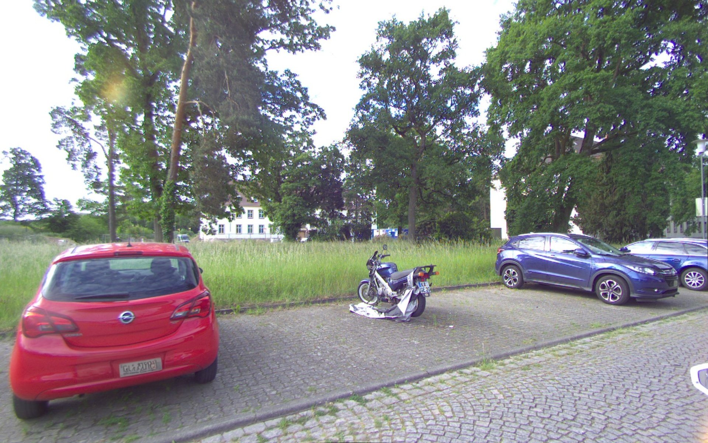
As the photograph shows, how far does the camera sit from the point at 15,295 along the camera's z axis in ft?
20.3

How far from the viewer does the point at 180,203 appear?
2823 cm

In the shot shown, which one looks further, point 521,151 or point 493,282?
point 521,151

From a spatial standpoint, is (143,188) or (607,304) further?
(143,188)

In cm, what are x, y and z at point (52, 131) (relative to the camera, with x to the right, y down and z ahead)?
(-3198, -937, 3818)

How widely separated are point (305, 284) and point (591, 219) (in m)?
45.9

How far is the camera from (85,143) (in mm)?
39807

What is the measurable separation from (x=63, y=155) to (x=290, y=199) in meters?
24.8

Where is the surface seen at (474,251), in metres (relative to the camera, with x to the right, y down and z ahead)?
(3.91, 0.86, 12.11)

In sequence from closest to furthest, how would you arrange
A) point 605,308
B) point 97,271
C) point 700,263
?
point 97,271, point 605,308, point 700,263

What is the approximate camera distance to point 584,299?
28.0 ft

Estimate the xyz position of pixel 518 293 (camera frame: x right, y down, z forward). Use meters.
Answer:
(4.13, 1.70, 9.28)

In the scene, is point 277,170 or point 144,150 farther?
point 277,170

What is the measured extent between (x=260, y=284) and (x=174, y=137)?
18372mm

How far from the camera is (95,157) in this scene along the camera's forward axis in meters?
39.6

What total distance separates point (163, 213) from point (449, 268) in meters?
19.8

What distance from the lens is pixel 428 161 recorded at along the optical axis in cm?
2413

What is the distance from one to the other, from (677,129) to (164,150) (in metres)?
40.5

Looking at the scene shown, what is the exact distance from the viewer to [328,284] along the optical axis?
886 centimetres

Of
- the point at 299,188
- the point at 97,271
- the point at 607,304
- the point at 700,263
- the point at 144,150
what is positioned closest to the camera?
the point at 97,271

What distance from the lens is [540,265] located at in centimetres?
976

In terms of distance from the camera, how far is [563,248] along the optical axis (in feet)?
35.2

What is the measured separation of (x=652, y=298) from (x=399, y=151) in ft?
55.9
